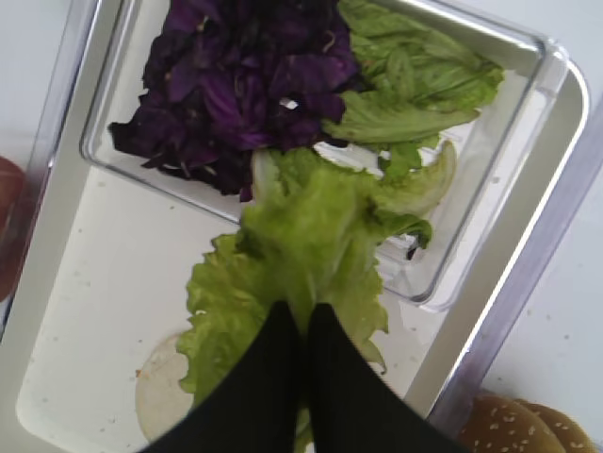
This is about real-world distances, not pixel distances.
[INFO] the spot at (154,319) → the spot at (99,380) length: 6 cm
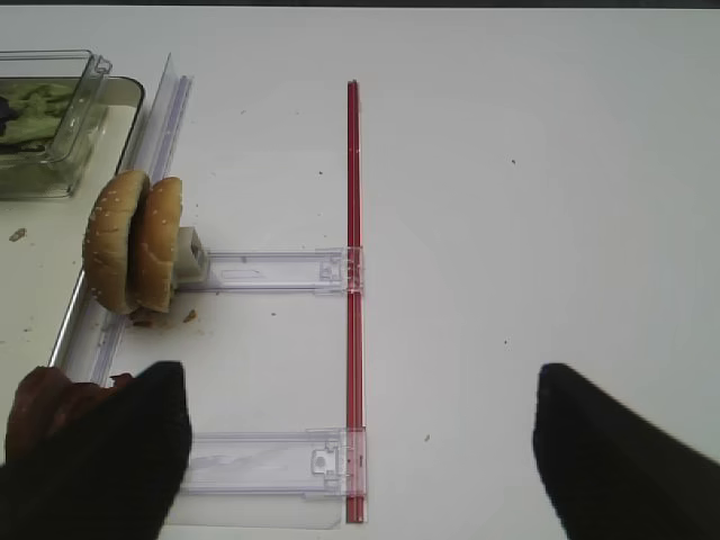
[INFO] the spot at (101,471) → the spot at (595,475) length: 8 cm
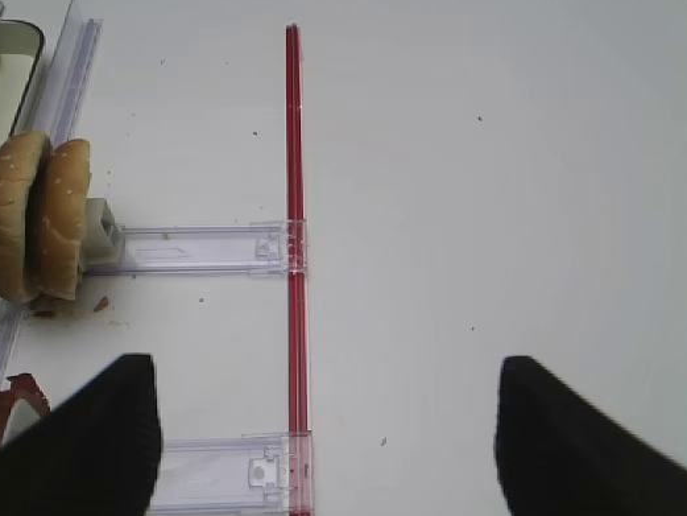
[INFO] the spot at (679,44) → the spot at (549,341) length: 32 cm
